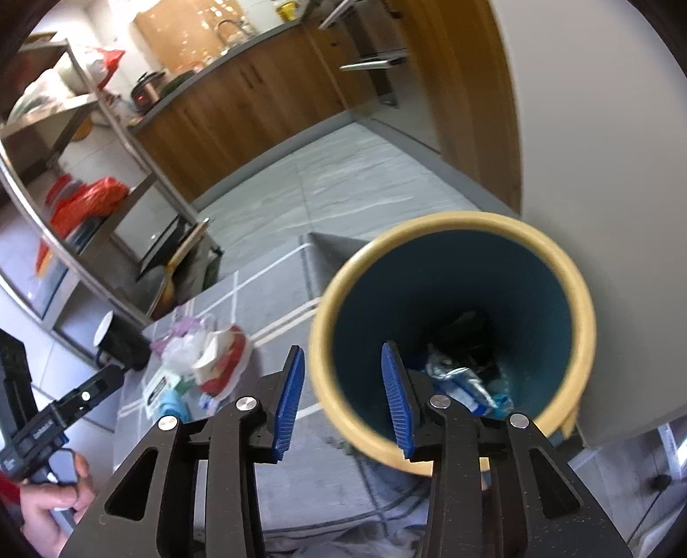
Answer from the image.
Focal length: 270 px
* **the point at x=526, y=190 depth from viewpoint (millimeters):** 253
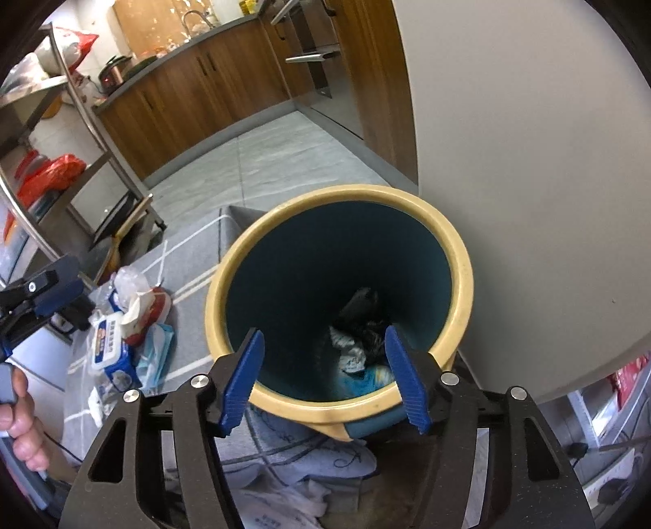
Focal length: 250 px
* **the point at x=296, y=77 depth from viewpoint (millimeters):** 1020
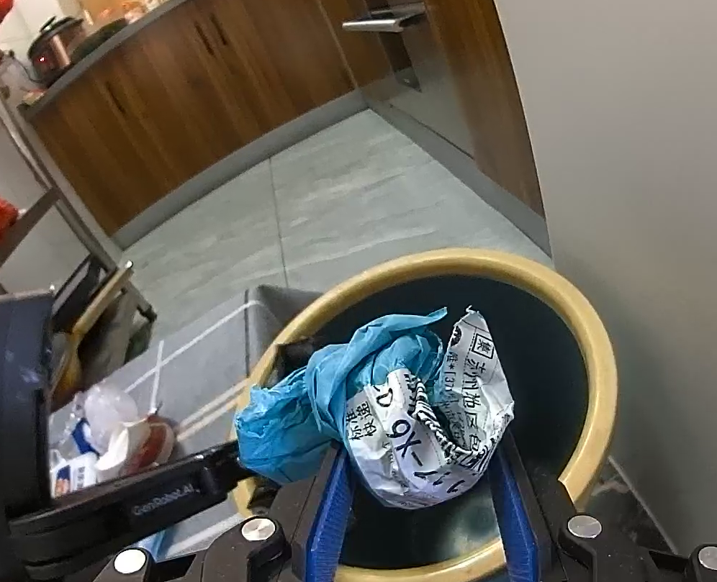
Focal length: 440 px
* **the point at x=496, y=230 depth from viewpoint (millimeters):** 813
